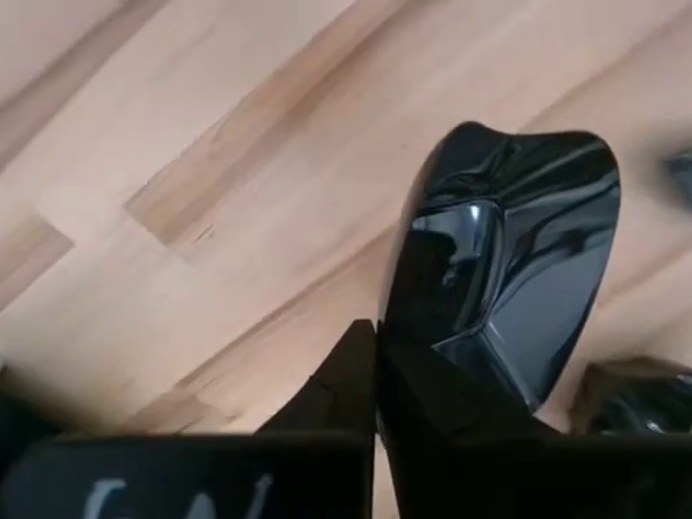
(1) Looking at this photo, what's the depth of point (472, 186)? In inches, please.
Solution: roughly 4.2 in
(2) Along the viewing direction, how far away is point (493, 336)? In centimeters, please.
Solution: roughly 11.4 cm
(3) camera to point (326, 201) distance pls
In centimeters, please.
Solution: roughly 22.6 cm
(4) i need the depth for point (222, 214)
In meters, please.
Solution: roughly 0.220 m
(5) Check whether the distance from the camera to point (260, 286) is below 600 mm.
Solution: yes
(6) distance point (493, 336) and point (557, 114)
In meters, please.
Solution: roughly 0.156 m
